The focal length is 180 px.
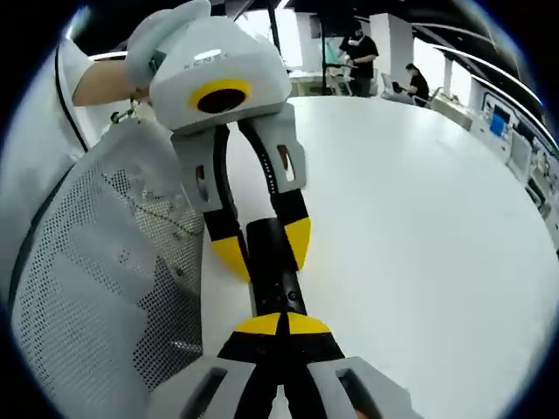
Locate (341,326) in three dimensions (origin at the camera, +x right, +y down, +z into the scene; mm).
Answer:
(49, 83, 126)

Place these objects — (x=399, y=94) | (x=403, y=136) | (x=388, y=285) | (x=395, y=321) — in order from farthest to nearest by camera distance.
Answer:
(x=399, y=94) → (x=403, y=136) → (x=388, y=285) → (x=395, y=321)

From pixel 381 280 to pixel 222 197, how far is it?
0.505 feet

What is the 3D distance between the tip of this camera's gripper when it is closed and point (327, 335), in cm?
5.5

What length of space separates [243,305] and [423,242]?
200mm

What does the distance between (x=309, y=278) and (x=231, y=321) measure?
0.08m

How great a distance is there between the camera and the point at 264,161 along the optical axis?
0.426 feet

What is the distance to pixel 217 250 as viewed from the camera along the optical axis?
14.5cm

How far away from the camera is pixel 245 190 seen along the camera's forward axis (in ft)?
0.80

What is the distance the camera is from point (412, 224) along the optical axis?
0.18 metres

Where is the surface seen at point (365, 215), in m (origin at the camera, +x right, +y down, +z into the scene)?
(0.098, -0.009, 0.196)

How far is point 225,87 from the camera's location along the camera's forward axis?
61 mm

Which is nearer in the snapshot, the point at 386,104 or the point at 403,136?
the point at 403,136

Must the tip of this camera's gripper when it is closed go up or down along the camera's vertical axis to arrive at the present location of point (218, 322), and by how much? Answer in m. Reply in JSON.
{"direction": "down", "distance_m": 0.030}

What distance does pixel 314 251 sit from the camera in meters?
0.17

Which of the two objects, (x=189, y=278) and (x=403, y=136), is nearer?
(x=189, y=278)

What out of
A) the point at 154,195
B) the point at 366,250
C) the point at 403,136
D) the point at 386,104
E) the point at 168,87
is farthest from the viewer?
the point at 386,104

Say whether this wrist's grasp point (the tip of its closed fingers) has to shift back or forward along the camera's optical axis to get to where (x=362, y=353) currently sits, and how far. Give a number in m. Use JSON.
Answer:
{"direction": "back", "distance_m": 0.020}

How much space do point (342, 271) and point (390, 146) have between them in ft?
0.99

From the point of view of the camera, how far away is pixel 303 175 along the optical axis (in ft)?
0.43

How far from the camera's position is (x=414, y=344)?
0.327 ft

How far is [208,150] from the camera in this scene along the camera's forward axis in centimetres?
11.7

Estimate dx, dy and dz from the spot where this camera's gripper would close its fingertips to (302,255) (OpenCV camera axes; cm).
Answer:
(0.7, -2.8, 2.7)

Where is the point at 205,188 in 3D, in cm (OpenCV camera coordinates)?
(-5.6, -2.6, 13.0)

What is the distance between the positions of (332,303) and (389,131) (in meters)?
0.43

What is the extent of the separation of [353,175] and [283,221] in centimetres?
16.0

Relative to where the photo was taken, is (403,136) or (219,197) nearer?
(219,197)
